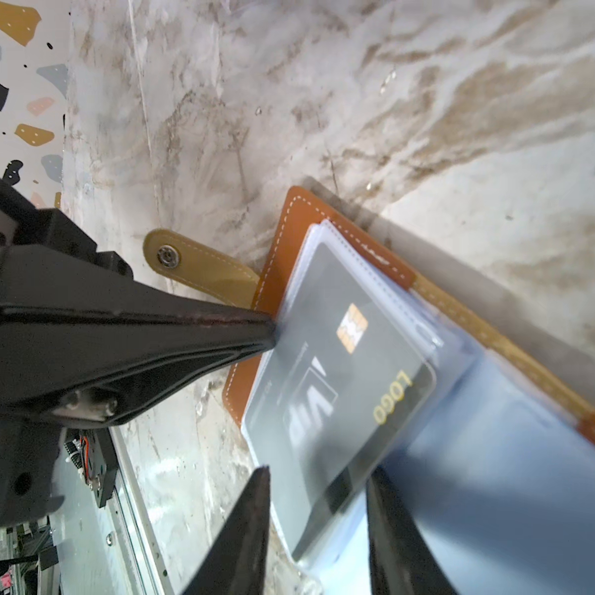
If we only count the gripper's forward direction, how far is the yellowish strap @ <201, 267> from the fingertips? I need it in centimeters. Tell me briefly.
6.5 cm along the approach axis.
Gripper vs the yellowish strap @ <201, 267> in the camera picture: move up or move down to point straight at it? Tell me briefly.
It's up.
Give me the side offset to the yellowish strap @ <201, 267>, measured from the fingertips. I need it in centimeters. Tell me briefly.
Around 4.6 cm left.
